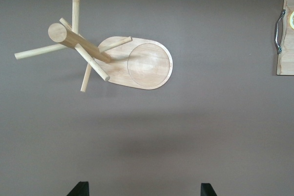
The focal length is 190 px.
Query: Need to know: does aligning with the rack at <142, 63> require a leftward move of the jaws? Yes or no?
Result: yes
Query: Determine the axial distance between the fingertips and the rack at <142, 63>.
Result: 37.2 cm
